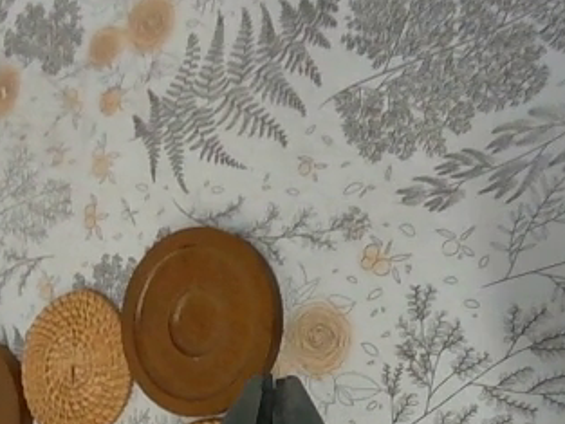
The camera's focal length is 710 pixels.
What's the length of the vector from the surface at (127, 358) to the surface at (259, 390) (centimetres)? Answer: 31.0
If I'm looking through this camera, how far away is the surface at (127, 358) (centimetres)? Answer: 42.0
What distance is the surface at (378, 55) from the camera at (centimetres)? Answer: 38.2
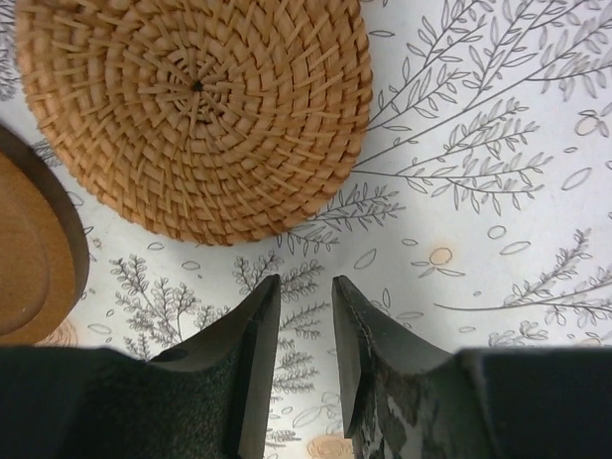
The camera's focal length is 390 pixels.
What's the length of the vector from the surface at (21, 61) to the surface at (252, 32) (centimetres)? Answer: 6.9
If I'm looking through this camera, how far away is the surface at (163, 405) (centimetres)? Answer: 4.1
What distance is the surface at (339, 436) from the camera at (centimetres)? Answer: 20.5
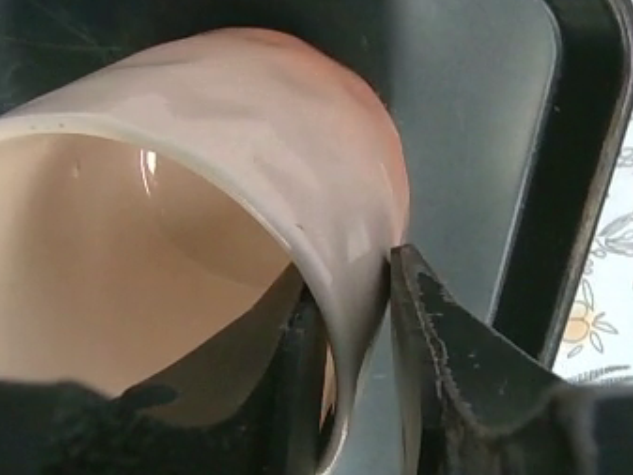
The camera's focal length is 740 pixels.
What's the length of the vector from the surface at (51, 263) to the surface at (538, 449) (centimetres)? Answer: 15.3
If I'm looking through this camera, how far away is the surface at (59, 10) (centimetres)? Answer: 20.4
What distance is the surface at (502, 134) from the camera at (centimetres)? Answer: 22.2
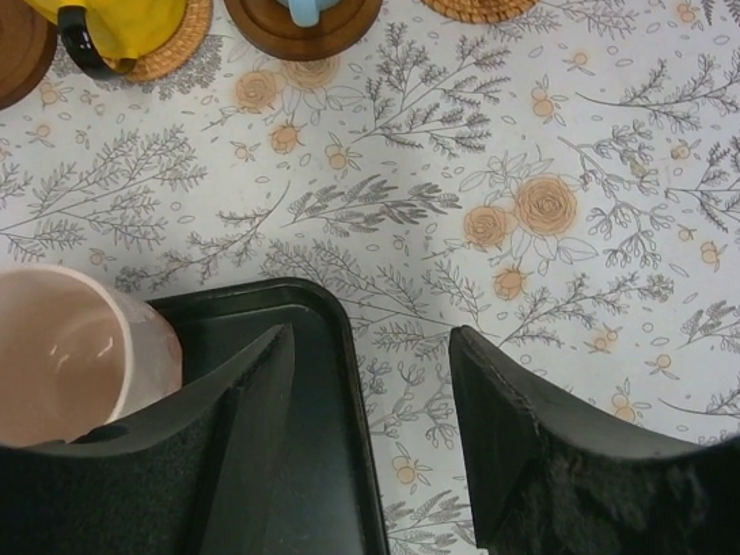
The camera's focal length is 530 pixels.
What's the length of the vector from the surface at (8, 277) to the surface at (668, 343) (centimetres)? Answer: 35.7
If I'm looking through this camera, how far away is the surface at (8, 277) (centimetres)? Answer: 22.7
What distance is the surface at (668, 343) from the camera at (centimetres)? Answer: 32.7
